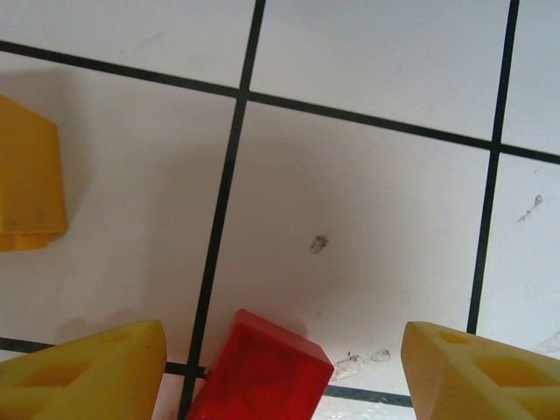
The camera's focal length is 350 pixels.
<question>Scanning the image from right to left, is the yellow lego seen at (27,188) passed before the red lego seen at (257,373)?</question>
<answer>No.</answer>
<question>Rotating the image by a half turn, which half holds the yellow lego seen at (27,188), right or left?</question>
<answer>Right.</answer>
